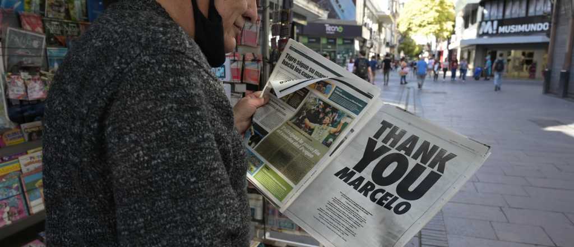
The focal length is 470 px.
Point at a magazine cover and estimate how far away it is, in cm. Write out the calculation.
Pixel: (24, 48)
Edge pixels: (5, 46), (44, 51)
Size in the image = sqrt((44 - 5)^2 + (51 - 46)^2) = 39 px
True size ≈ 20.0 cm
Depth = focal length * true size / size in the image = 470 * 20.0 / 39 = 241.0 cm
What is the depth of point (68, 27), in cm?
256.8
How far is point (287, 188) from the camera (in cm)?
223.1
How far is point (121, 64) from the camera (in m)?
1.887
